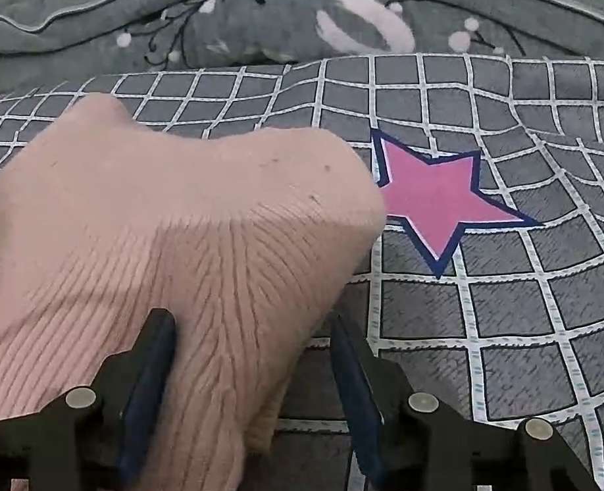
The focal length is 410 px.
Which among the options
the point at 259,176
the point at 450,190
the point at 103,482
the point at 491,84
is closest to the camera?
the point at 103,482

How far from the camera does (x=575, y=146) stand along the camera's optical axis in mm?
251

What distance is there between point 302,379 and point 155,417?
2.72 inches

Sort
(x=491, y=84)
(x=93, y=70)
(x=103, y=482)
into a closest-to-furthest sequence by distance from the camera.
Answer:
(x=103, y=482) < (x=491, y=84) < (x=93, y=70)

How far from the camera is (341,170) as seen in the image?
0.16m

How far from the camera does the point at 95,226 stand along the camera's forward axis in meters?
0.15

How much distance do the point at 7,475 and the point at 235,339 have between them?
7.0 centimetres

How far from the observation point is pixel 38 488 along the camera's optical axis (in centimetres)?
4.6

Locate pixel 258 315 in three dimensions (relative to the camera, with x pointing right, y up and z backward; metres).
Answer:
(-0.012, -0.020, -0.115)

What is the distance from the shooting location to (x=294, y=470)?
116mm

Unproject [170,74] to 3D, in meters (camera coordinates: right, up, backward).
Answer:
(-0.130, 0.172, -0.366)

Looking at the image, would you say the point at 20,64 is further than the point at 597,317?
Yes

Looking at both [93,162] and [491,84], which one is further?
[491,84]

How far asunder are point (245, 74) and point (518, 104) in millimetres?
253

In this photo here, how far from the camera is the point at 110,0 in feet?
1.24

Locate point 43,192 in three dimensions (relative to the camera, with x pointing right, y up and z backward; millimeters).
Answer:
(-126, 25, -169)

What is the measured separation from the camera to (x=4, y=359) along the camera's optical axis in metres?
0.10

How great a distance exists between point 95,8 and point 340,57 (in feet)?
0.98

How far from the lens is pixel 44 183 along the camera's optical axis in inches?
6.94

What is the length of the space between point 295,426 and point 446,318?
7.9cm

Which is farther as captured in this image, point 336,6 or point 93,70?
point 93,70

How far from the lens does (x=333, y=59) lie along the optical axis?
33.4 centimetres

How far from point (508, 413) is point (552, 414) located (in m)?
0.02
